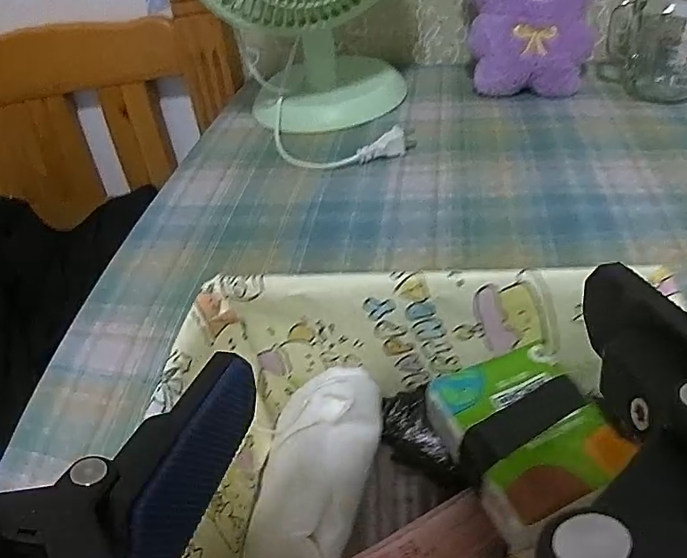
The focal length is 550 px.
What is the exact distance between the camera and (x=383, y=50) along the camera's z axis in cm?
63.9

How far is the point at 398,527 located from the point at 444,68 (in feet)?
1.82

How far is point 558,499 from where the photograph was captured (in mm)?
157

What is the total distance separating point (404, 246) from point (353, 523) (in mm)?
230

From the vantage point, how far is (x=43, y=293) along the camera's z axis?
2.440 ft

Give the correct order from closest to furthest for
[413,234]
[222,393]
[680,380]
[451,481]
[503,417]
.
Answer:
[680,380]
[222,393]
[503,417]
[451,481]
[413,234]

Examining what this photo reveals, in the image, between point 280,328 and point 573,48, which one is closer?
point 280,328

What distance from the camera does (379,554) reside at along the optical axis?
17.8cm

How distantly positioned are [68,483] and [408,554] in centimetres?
13.5

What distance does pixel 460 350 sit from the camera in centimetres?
22.9

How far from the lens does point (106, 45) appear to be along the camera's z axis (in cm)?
66.1

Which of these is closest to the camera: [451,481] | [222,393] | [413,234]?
[222,393]

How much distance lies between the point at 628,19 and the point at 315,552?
1.907 ft

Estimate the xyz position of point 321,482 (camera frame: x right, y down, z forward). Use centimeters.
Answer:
(-1.1, 7.5, 19.2)

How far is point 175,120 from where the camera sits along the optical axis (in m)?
0.74

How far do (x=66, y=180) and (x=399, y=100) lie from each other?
608mm

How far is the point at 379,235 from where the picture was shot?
1.307 ft

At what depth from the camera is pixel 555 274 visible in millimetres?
203

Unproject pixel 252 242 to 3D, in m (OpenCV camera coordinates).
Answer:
(-0.070, -0.027, 0.416)

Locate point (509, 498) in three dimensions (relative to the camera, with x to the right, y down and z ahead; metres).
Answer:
(0.050, 0.073, 0.162)

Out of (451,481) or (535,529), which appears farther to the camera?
(451,481)

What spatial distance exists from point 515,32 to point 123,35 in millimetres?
509

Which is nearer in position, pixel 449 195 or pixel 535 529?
pixel 535 529
